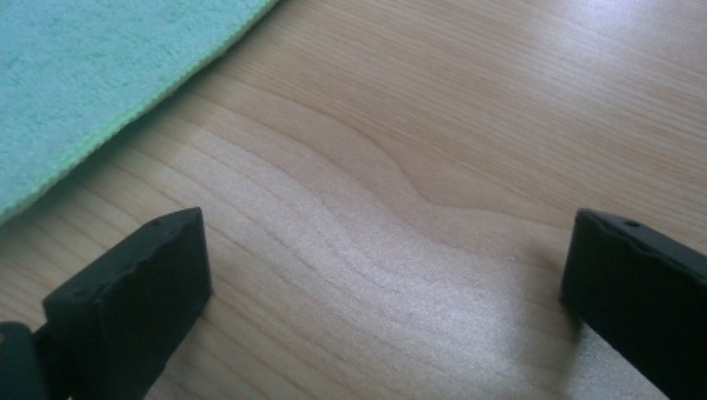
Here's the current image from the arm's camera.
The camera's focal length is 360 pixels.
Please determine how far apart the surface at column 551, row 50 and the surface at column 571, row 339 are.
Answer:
About 10.3 centimeters.
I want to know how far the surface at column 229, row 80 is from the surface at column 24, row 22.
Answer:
About 8.8 centimeters.
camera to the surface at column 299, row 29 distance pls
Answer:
About 14.0 centimeters.
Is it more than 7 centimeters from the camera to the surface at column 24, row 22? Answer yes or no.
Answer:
Yes.
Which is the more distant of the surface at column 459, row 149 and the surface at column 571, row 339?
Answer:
The surface at column 459, row 149.
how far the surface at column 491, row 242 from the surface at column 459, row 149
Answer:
About 3.2 centimeters.
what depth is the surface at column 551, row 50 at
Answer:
About 13.5 centimeters.
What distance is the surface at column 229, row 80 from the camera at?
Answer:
About 12.9 centimeters.
